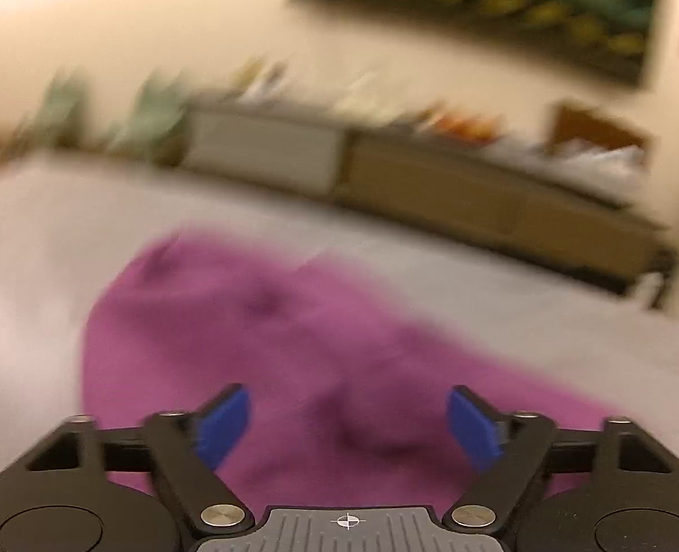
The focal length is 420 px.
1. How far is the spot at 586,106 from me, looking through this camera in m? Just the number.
1.32
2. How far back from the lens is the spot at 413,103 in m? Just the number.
1.49
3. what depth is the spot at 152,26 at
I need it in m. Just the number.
1.56
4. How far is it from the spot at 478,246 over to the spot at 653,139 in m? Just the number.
0.92
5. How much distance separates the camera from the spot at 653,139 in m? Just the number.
1.28
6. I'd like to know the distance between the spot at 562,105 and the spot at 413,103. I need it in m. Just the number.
0.57
